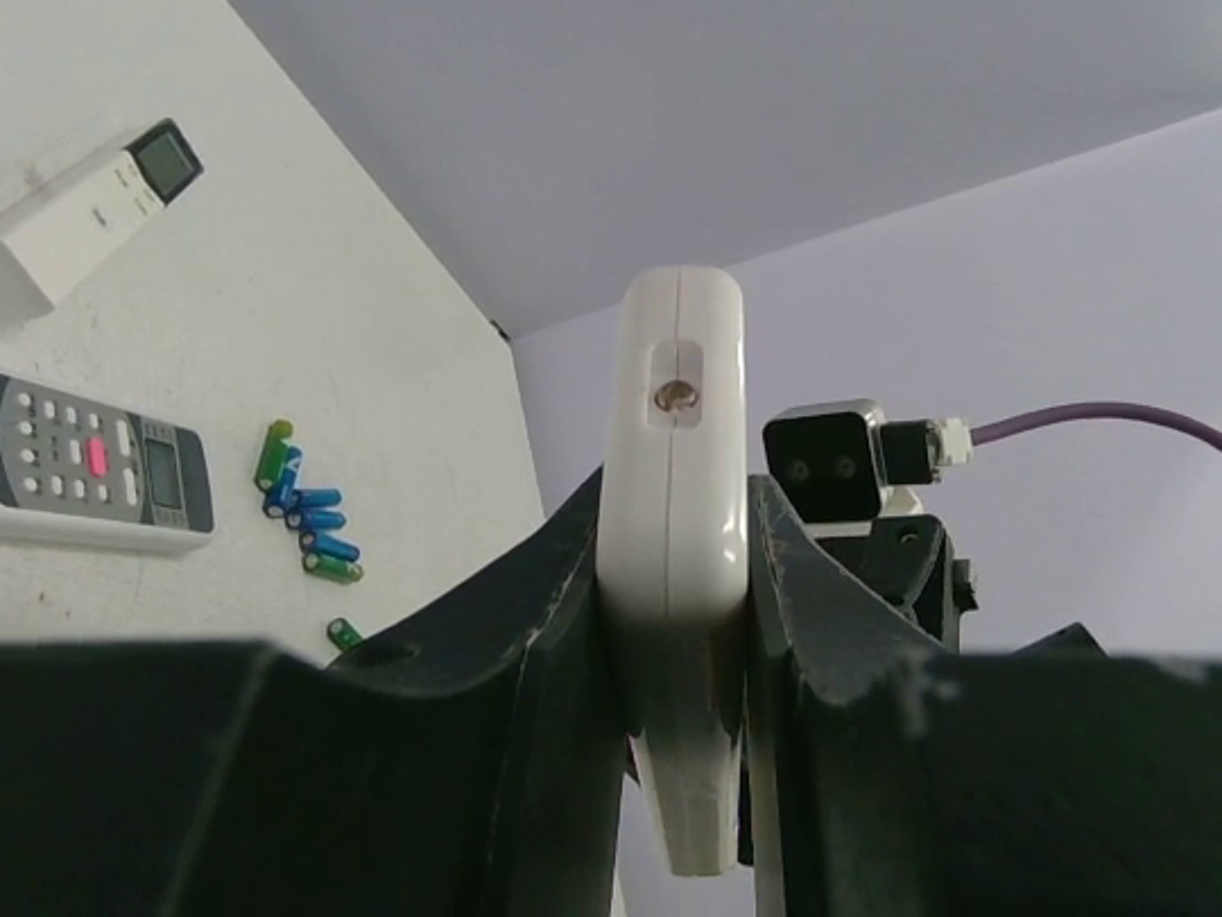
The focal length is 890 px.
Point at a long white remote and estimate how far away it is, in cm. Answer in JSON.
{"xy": [98, 474], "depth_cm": 30.5}
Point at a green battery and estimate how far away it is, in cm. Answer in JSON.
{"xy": [274, 451], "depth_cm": 44.4}
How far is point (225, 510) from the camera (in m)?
0.398
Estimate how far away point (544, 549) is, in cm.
10.1
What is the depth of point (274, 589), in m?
0.416
